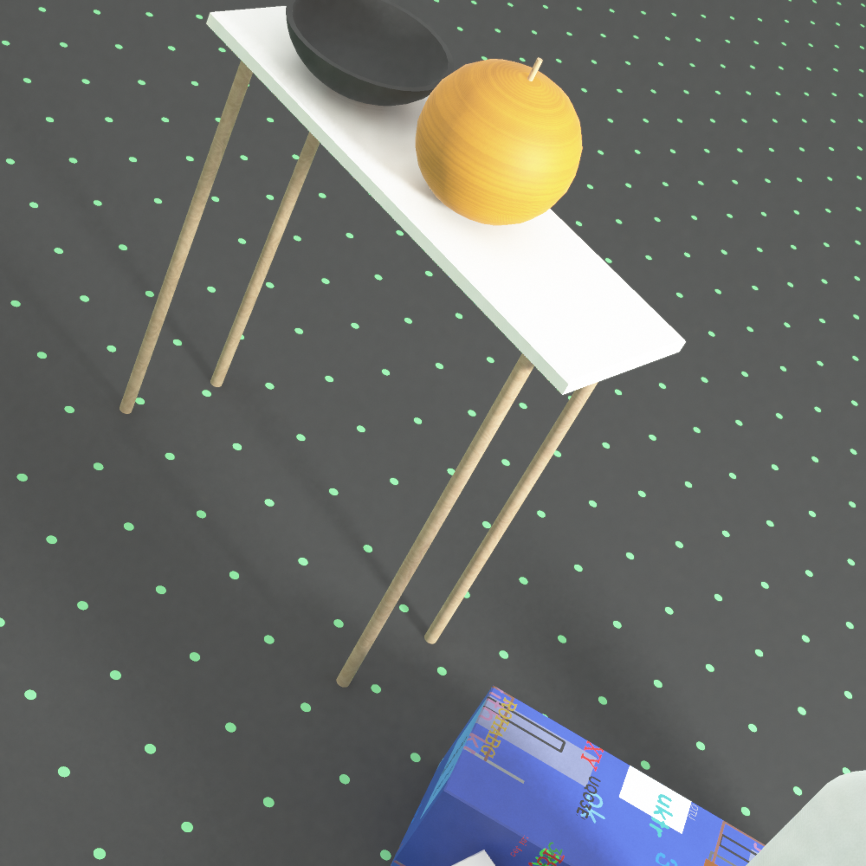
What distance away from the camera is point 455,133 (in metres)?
0.64

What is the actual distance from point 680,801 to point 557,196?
0.961 feet

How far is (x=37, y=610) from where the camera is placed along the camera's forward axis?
0.76m

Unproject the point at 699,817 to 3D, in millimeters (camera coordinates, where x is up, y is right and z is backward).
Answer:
(-182, 126, -731)

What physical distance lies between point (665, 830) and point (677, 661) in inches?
7.77

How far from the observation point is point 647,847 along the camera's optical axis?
70.7 cm

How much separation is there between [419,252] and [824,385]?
333mm

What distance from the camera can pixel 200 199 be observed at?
776mm

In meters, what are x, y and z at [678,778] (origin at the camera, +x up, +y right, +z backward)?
(-0.188, 0.134, -0.841)

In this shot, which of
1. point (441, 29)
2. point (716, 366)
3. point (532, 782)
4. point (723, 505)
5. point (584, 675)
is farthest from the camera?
point (441, 29)

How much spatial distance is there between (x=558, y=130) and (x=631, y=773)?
0.30m

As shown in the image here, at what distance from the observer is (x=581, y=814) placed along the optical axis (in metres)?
0.71

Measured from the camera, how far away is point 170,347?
3.044 feet

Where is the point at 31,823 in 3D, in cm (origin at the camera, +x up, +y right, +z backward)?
(-17.2, -17.6, -67.7)

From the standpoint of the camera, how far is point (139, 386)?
2.832 ft

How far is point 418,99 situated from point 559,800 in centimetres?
32.8

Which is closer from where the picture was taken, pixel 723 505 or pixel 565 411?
pixel 565 411

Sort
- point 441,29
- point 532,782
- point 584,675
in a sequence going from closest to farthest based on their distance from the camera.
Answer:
point 532,782 < point 584,675 < point 441,29

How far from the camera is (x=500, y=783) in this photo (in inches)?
27.58

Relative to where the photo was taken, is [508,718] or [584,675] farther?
[584,675]

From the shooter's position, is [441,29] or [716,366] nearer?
[716,366]

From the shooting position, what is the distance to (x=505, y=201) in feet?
2.13

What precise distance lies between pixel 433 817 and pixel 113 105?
23.61 inches
